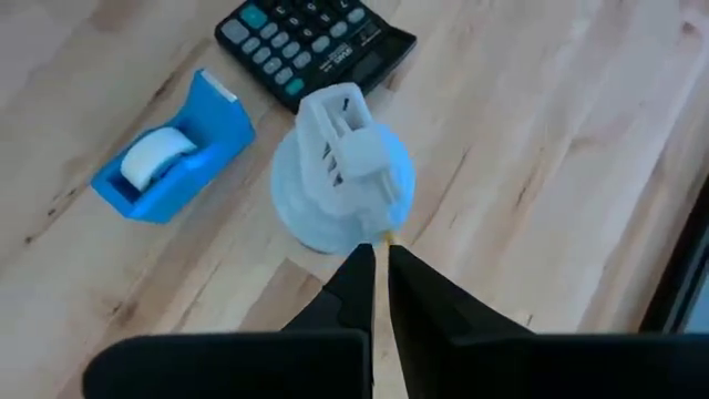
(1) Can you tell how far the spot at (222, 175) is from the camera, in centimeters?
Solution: 30.9 centimeters
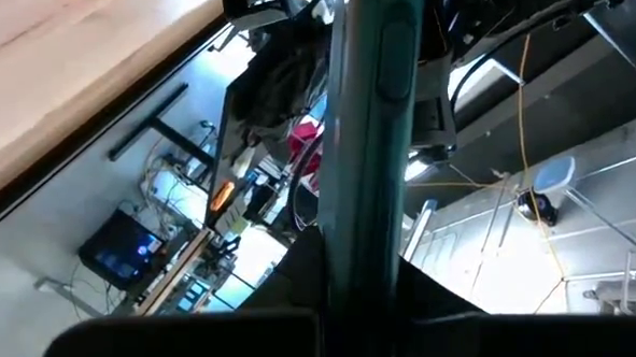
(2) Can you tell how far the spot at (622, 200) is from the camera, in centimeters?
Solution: 265.6 centimeters
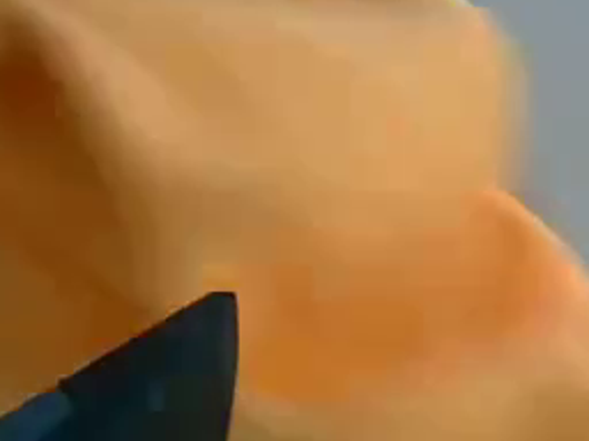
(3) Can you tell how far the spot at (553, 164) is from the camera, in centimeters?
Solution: 19.0 centimeters
